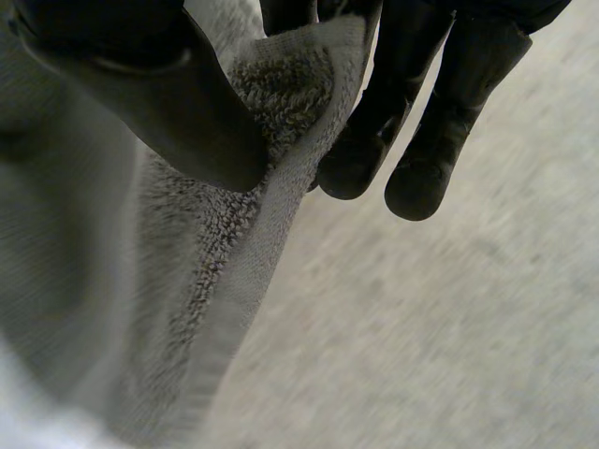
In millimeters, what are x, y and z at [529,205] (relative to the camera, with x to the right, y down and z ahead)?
(384, -27, 603)

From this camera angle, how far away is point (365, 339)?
58.7 centimetres

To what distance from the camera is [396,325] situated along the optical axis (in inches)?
23.08

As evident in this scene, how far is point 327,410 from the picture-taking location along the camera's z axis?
0.566m

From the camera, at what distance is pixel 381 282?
1.998 feet

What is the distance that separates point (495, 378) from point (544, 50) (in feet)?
1.946

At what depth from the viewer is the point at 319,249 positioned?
64.2 centimetres

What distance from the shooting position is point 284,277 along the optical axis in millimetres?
638

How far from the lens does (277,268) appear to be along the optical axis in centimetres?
64.6

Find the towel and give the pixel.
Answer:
(254, 215)

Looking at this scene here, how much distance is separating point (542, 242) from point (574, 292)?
8.5 centimetres

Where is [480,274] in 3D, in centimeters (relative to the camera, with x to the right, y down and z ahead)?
(29.5, 8.5, 58.7)

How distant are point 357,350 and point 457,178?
0.338m

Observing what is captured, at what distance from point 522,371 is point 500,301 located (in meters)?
0.103

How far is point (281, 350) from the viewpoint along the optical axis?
603 mm
